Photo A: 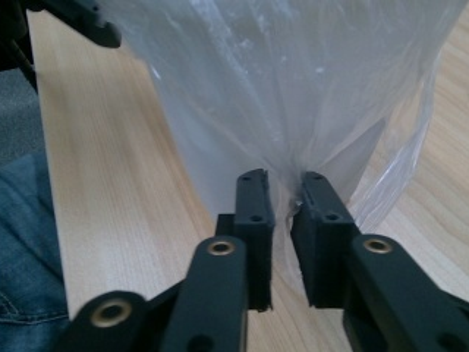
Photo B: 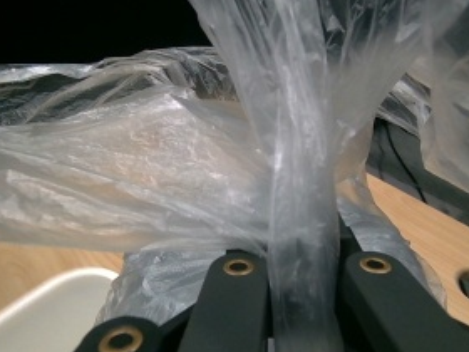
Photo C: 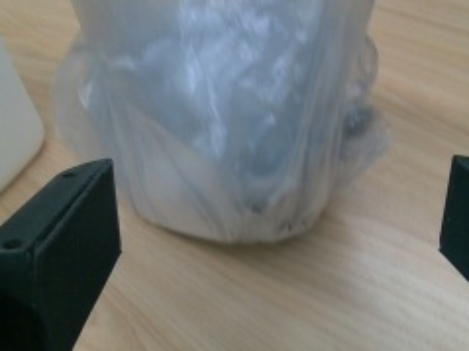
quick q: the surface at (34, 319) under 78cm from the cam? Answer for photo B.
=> yes
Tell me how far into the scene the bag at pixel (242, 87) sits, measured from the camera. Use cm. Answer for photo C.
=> Roughly 17.5cm.
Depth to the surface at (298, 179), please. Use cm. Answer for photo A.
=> Its depth is about 11.5cm.
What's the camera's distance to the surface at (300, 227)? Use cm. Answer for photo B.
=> I'd estimate 8.4cm.
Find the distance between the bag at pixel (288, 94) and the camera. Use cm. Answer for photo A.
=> The bag at pixel (288, 94) sits about 9.9cm away.
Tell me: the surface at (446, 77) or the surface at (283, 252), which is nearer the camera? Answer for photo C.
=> That's the surface at (283, 252).
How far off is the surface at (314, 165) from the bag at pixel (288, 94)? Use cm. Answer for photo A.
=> Approximately 3.2cm.
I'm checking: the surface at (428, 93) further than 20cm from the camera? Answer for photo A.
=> yes
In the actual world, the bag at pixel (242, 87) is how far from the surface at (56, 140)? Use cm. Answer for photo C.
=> Looks like 17.6cm.
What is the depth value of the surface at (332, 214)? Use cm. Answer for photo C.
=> Roughly 24.5cm from the viewpoint.
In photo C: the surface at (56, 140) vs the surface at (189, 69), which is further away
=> The surface at (56, 140) is further away.
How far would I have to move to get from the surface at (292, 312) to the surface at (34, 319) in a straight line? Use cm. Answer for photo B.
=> It comes to 40.3cm.
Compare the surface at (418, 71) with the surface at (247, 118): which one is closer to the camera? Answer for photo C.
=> That's the surface at (247, 118).
